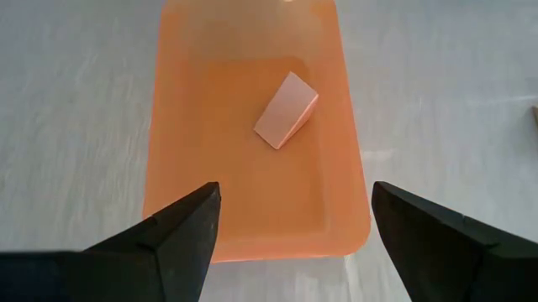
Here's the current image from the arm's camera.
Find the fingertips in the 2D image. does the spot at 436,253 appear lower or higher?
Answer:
lower
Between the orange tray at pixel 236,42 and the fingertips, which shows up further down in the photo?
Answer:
the fingertips
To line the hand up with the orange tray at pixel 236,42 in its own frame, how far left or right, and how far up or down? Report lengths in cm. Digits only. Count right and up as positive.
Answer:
[-3.9, 6.1]
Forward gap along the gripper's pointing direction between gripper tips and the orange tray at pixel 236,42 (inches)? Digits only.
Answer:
6.4
